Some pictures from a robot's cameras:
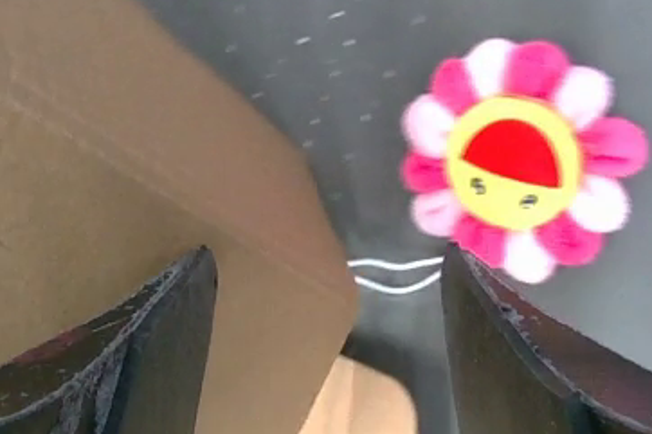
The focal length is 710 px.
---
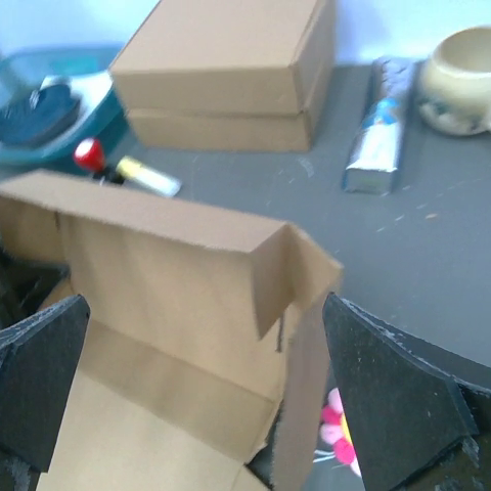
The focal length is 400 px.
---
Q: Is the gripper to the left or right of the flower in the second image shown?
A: Left
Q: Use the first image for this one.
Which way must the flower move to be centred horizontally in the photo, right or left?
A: Left
